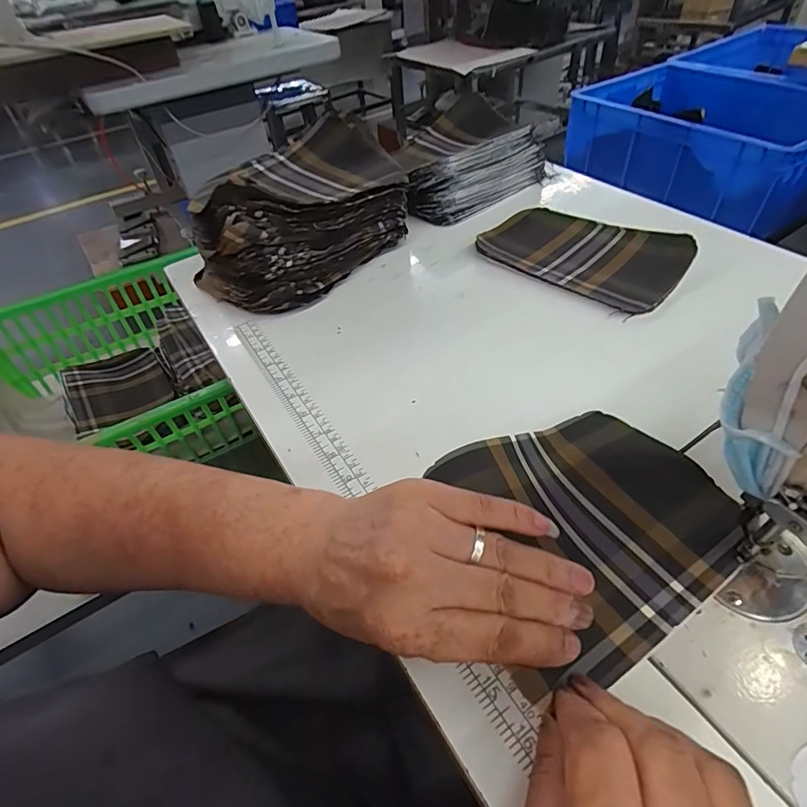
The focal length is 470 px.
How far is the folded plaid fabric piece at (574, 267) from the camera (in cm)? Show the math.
Endpoints: (475, 238), (683, 277)
Real size ≈ 22.4 cm
Apparent size = √((683 - 475)² + (277 - 238)²) = 212 px
Distance = focal length · real size / apparent size = 470 · 22.4 / 212 = 49.7 cm
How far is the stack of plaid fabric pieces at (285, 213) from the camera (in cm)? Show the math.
Endpoints: (194, 281), (398, 164)
Real size ≈ 24.7 cm
Apparent size = √((398 - 194)² + (281 - 164)²) = 235 px
Distance = focal length · real size / apparent size = 470 · 24.7 / 235 = 49.4 cm
